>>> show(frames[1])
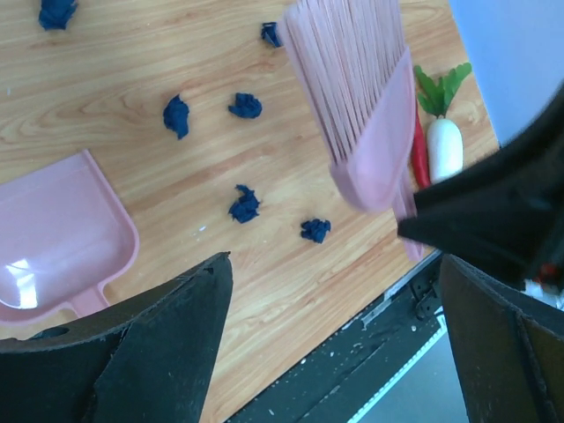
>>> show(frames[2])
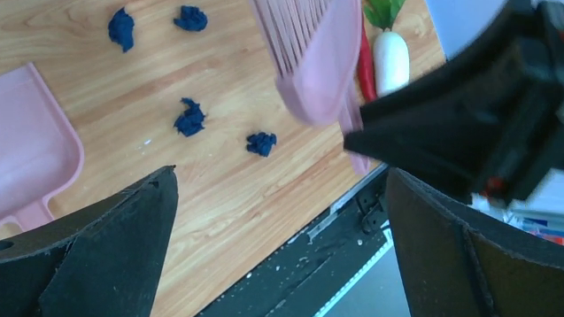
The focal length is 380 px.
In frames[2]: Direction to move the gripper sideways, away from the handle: right.
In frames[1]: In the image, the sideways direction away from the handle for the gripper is right.
